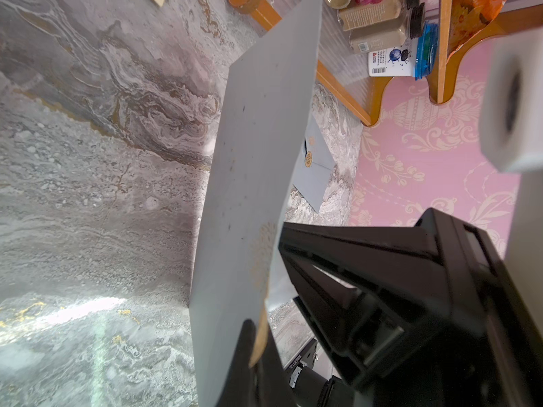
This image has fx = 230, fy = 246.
Distance between point (262,357) and point (326,191) please
[1] 27.8 in
[2] 17.1 in
2

What's the straight distance from point (12,277) over to point (41,60)?
[1] 4.5 in
[2] 1.0 in
[3] 1.6 in
[4] 2.7 in
1

how far is point (11,267) from point (327,311) in real life
[1] 1.6 in
[2] 13.9 in
[3] 6.8 in
[4] 3.3 in
3

